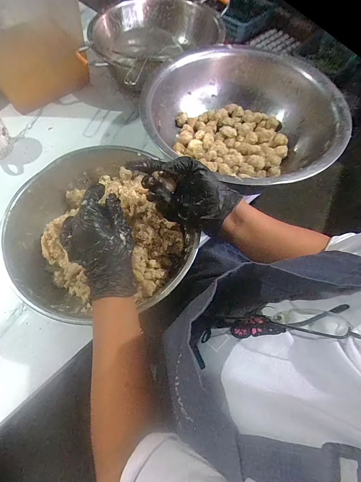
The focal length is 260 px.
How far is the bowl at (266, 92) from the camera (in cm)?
57.6
